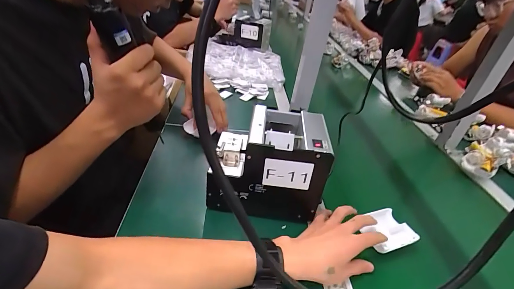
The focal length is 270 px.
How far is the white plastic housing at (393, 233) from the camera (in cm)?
45.6
